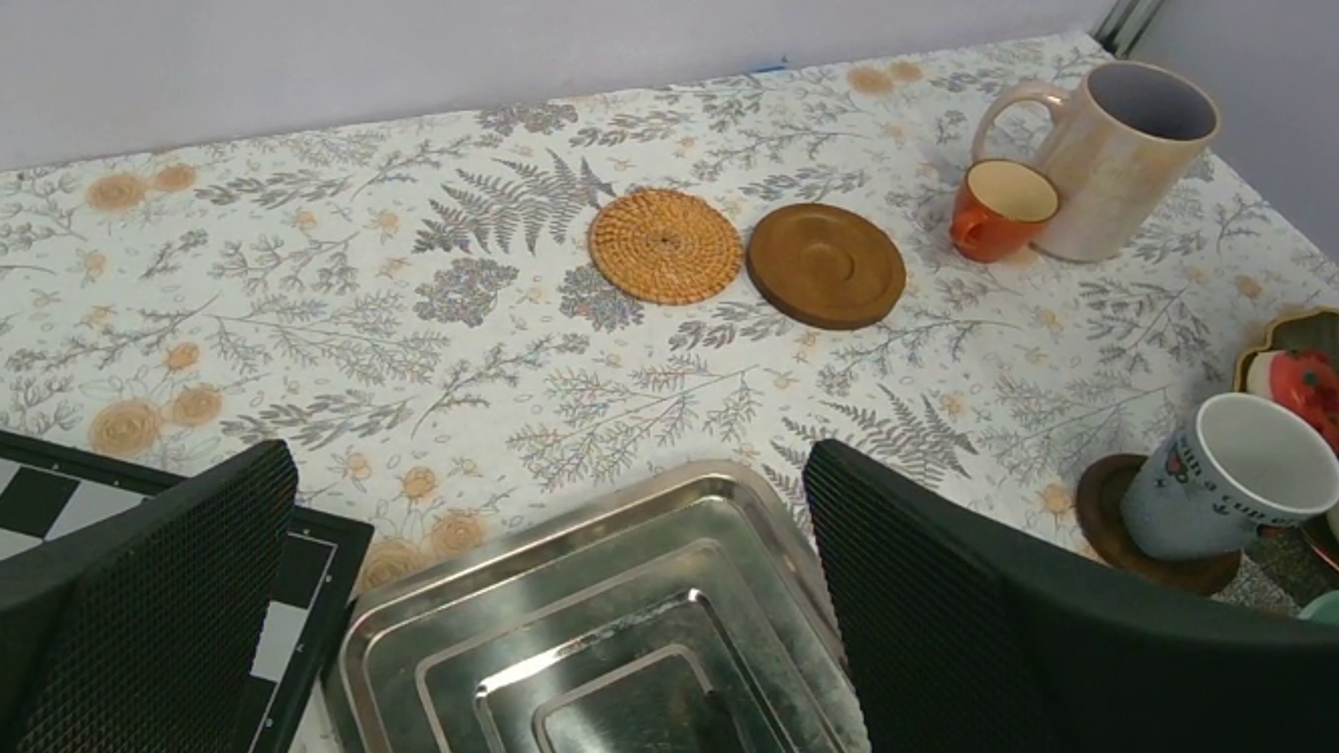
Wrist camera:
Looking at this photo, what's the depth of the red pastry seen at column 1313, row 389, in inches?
19.8in
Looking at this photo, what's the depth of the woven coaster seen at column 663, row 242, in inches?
24.0in
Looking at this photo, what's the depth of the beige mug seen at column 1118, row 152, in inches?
21.8in
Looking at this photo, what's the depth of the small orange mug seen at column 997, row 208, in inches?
23.2in
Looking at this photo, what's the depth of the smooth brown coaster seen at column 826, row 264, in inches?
23.7in
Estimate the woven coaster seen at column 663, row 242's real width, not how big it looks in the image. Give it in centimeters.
10.7cm
